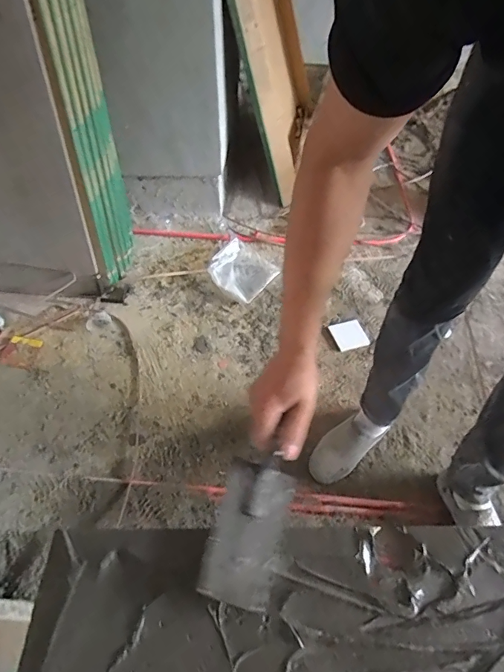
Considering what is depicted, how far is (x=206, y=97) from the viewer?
138.0 centimetres

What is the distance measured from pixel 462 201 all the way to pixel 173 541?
665 millimetres

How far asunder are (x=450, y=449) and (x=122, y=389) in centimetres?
90.9

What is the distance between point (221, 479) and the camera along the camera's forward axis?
105.6 centimetres

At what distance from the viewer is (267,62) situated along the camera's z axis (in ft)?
5.47

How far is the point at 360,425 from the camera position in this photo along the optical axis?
107.6 centimetres

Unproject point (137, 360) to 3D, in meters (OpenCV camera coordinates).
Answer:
(-0.340, 0.074, 1.298)

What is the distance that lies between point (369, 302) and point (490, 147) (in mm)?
860

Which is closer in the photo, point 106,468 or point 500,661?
point 500,661

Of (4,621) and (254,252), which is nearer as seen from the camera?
(4,621)

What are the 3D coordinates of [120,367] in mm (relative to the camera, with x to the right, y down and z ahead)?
(-388, 93, 1282)

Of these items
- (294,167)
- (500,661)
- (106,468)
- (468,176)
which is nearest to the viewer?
(500,661)

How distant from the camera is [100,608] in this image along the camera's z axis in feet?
1.64

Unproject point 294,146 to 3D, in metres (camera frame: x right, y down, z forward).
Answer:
(0.224, -0.997, 2.288)

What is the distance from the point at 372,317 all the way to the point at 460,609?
1.04 m

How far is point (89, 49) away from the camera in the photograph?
1.13 meters

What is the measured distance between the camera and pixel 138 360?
4.266 feet

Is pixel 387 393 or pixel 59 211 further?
pixel 59 211

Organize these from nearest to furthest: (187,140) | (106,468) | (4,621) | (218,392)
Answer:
(4,621) < (106,468) < (218,392) < (187,140)

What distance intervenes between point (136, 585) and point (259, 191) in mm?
1681

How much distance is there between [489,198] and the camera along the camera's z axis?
692 millimetres

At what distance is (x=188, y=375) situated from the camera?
1.27m
